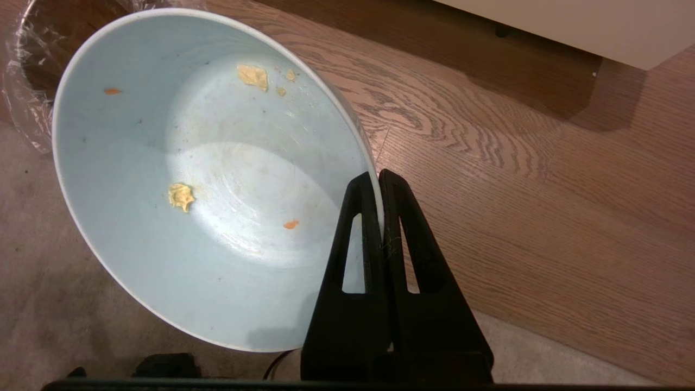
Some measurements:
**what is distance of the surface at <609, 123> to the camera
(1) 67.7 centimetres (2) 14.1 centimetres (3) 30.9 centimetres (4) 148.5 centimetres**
1

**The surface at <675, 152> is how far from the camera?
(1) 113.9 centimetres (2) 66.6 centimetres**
2

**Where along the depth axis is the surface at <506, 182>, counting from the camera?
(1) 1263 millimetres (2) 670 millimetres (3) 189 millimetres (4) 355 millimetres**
2

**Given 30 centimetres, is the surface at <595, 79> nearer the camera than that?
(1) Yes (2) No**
2

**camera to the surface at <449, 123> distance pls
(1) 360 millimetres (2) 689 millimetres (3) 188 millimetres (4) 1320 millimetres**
2

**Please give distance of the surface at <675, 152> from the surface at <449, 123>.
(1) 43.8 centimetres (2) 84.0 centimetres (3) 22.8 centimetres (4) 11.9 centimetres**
1

